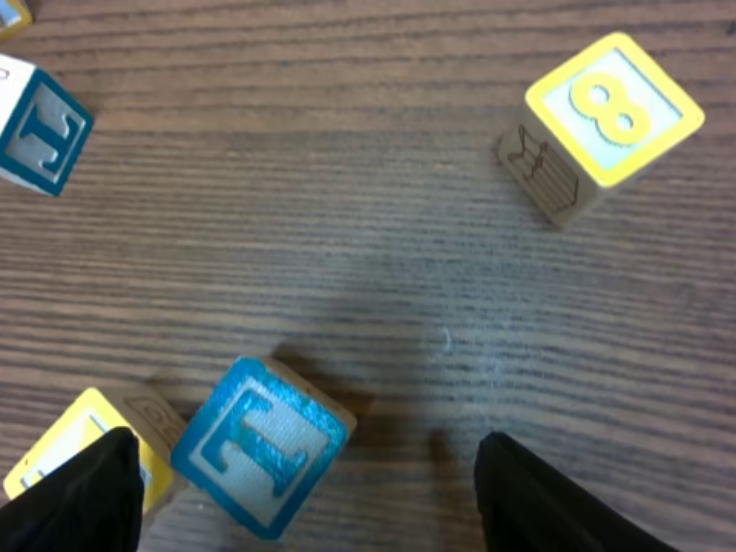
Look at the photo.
Prompt: If a sheet were pulled sideways across the picture so it covered the letter cube @ (x=269, y=431) before the numbered cube @ (x=612, y=112), which side would it come from, right or left?
Response: left

Prompt: Which way does the numbered cube @ (x=612, y=112) slide in the picture if it's pulled away from the letter cube @ (x=269, y=431), left or right?
Response: right

Prompt: Suppose the photo is turned upside down. Does the letter cube @ (x=269, y=431) end up nearer the bottom than the numbered cube @ (x=612, y=112)?
Response: no

